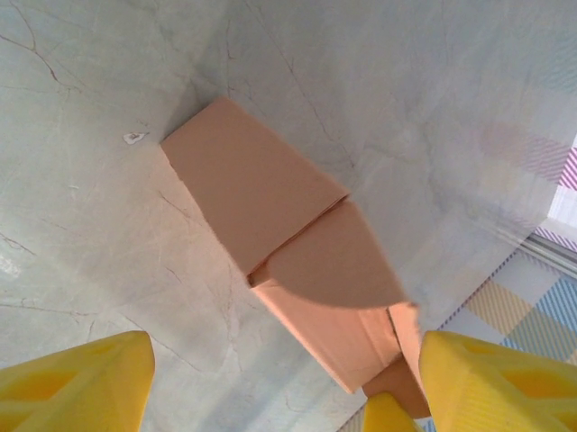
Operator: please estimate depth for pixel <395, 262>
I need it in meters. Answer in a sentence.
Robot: Seen from the camera, pixel <395, 262> lies at a depth of 0.392 m.
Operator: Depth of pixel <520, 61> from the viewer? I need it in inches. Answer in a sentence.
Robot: The z-distance from the camera to pixel <520, 61> is 13.4 in.
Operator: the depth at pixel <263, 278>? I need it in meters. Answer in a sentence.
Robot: The z-distance from the camera to pixel <263, 278> is 0.115 m.
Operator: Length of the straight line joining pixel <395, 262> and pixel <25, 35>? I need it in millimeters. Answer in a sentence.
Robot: The straight-line distance between pixel <395, 262> and pixel <25, 35> is 362 mm.
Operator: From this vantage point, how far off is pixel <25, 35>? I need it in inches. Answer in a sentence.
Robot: Looking through the camera, pixel <25, 35> is about 4.9 in away.
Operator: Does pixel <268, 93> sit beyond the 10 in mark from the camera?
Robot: no
